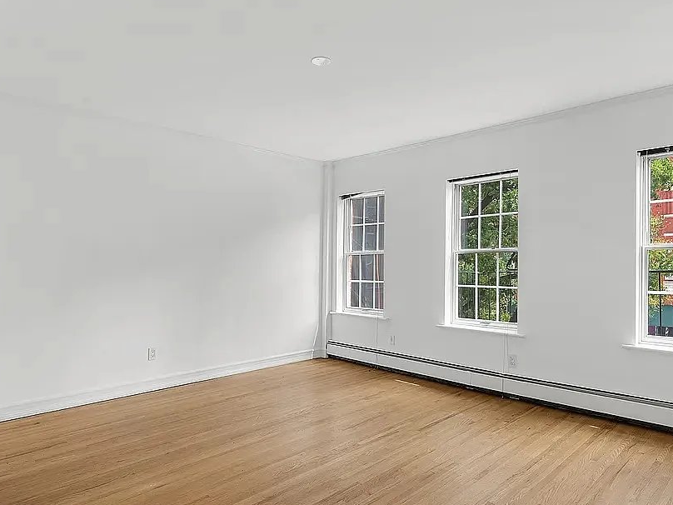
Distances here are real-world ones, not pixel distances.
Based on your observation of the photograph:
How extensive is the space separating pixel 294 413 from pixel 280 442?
27.7 inches

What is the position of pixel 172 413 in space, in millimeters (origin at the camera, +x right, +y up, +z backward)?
(-1394, -1383, -4386)

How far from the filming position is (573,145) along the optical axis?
447cm

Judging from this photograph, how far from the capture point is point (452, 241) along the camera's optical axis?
219 inches

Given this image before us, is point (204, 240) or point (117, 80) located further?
point (204, 240)

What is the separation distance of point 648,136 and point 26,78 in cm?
483

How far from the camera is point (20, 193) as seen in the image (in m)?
4.41

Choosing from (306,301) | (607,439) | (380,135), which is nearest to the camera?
(607,439)

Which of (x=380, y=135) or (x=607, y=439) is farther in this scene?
(x=380, y=135)

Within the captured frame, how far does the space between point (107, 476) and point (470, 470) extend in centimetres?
223

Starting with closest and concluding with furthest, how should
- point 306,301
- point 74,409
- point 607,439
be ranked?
point 607,439, point 74,409, point 306,301

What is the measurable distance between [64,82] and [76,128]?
0.75 m

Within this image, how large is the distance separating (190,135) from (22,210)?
5.85 ft

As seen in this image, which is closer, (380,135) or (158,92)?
(158,92)

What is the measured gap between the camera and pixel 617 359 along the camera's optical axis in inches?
161

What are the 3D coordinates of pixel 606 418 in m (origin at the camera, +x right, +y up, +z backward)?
(2.25, -1.39, -4.11)

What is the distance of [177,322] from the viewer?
5.38m

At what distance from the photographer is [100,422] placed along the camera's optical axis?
4.17m

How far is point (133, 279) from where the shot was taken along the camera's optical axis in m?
5.09

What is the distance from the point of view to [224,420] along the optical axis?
13.7 ft

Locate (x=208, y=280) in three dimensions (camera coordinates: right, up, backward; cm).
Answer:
(-138, -31, -564)

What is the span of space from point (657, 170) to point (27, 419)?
551cm

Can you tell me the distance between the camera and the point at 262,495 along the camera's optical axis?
9.26ft
